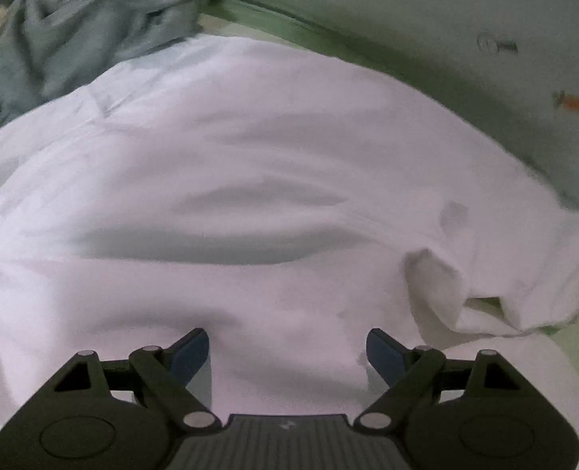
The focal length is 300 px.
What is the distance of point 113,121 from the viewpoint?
22.1 cm

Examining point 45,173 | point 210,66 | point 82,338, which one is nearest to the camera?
point 82,338

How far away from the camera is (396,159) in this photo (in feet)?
0.784

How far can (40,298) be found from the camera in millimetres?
139

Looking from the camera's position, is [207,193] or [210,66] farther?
[210,66]

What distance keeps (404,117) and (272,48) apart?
0.165 metres

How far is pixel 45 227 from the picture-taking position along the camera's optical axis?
0.163 meters

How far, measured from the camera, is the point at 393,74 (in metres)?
0.358

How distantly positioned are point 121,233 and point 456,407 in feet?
0.629

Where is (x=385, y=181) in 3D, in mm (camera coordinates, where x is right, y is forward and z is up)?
(75, 222, 43)

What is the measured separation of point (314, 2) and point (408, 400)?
0.440 meters

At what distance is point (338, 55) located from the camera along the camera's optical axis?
13.76 inches

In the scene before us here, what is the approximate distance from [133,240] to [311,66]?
0.822 feet

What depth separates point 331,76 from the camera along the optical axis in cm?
27.9

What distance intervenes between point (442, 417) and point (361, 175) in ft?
0.618

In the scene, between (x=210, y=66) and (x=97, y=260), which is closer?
(x=97, y=260)

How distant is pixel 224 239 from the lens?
0.173 meters

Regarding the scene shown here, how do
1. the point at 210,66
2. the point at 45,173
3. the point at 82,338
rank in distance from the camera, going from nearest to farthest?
the point at 82,338 → the point at 45,173 → the point at 210,66

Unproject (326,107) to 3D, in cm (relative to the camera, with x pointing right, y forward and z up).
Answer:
(3.4, 25.0, 11.6)

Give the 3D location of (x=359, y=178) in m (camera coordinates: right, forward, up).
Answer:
(0.052, 0.216, 0.043)

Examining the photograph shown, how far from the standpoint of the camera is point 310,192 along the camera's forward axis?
7.75 inches

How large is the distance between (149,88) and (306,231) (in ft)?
0.704
